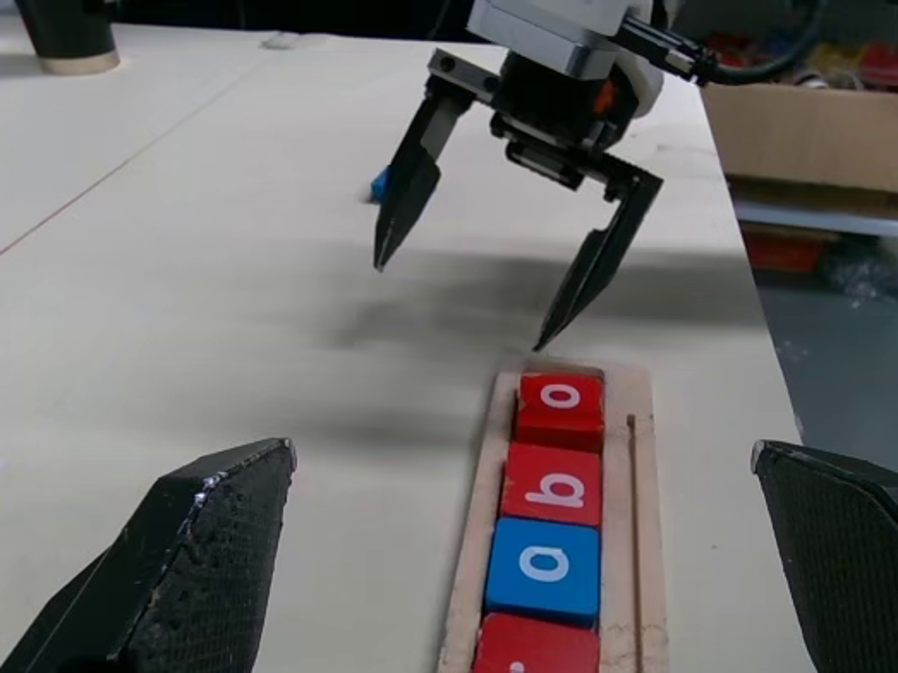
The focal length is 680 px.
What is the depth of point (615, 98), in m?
0.256
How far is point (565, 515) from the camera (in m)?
0.212
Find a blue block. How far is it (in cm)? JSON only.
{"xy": [545, 565], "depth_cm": 19.8}
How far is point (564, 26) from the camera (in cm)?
20.7
